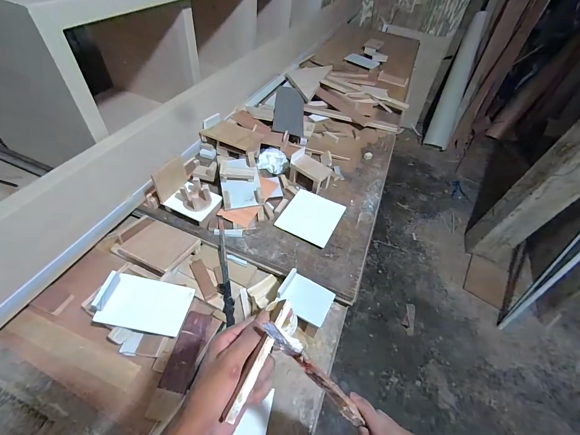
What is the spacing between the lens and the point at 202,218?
719 mm

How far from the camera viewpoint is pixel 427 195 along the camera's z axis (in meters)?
2.223

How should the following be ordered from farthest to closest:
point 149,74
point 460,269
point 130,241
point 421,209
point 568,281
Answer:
point 421,209, point 460,269, point 568,281, point 149,74, point 130,241

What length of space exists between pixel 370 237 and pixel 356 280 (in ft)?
0.530

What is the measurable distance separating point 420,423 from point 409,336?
0.383 metres

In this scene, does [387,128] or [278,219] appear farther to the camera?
[387,128]

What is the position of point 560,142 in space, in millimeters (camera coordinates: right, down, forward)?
(1404, -391, 1381)

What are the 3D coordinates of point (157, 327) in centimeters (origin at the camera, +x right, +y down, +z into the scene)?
(-28.1, 23.4, 56.7)

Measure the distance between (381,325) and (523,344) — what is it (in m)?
0.815

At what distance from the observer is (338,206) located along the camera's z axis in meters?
0.810

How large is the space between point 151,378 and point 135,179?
19.33 inches

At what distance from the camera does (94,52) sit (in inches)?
36.29

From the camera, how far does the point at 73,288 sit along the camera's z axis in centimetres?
62.1

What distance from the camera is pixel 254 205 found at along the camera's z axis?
78.5 centimetres

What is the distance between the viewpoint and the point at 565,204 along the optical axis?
1481 millimetres

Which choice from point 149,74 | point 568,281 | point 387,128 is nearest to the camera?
point 149,74

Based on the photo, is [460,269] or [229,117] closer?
[229,117]

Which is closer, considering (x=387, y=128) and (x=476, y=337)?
(x=387, y=128)

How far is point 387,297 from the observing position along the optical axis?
161.2cm

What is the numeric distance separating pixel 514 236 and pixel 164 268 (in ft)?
6.422

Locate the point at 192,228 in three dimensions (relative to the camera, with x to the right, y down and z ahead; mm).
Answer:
(-266, 29, 731)

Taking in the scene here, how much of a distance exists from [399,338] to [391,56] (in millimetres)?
1714

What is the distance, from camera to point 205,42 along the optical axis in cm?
115.1
